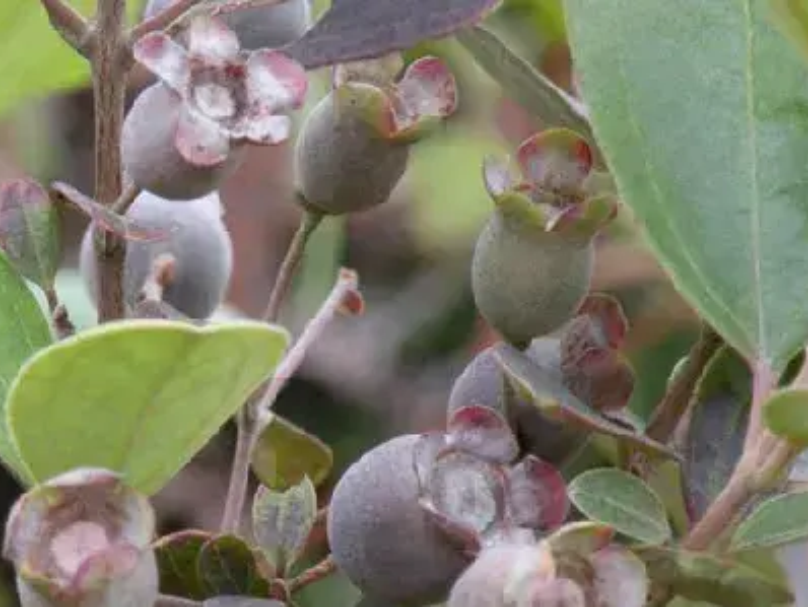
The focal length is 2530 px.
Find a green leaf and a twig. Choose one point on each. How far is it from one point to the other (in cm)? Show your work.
Green leaf: pixel (137, 394), depth ~ 14.2 cm
Twig: pixel (273, 390), depth ~ 16.8 cm
Offset in the image plane ~ 0.9 cm
Depth offset = 16.8 - 14.2 = 2.6 cm
Total distance = sqrt(offset in the image plane**2 + depth offset**2) = sqrt(0.9**2 + 2.6**2) = 2.8 cm
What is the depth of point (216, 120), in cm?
15.0
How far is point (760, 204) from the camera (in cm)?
16.5
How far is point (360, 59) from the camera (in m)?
0.15
